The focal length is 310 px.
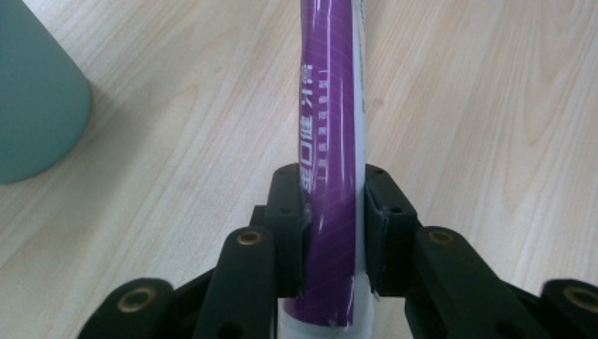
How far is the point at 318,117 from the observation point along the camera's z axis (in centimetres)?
9.0

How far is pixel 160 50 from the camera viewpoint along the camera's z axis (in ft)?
0.530

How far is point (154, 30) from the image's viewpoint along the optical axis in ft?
0.540

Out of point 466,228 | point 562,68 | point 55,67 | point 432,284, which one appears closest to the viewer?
point 432,284

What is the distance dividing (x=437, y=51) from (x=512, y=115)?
0.054 meters

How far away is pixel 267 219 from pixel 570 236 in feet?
0.524

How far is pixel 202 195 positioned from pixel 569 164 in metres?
0.188

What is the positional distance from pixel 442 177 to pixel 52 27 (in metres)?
0.217

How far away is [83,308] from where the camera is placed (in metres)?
0.125

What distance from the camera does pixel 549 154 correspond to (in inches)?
6.31

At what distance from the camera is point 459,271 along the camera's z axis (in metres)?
0.060

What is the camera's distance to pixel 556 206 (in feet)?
0.500

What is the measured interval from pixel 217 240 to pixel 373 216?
80 millimetres

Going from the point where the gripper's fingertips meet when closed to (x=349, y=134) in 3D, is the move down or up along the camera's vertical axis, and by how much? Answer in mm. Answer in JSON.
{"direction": "up", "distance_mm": 18}

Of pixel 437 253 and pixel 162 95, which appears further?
pixel 162 95

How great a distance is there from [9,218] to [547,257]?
0.808ft

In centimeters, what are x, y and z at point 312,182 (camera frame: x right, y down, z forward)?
(0.4, 0.4, 8.9)

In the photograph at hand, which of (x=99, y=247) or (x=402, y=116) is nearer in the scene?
(x=99, y=247)

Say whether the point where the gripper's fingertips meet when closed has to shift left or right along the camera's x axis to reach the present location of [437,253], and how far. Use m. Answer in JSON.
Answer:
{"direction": "right", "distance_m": 0.020}

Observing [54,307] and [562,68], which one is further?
[562,68]

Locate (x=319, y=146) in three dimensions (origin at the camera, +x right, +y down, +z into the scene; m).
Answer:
(0.006, -0.007, 0.089)

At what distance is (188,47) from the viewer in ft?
0.535

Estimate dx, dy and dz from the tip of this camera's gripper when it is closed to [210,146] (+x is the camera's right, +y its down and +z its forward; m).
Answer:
(-0.052, -0.019, 0.035)

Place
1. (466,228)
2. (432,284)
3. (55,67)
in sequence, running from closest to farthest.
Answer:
(432,284), (55,67), (466,228)

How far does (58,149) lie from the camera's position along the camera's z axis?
135mm

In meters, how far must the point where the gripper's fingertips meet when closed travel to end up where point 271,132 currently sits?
0.053

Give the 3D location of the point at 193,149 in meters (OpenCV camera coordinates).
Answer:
(-0.051, -0.010, 0.147)
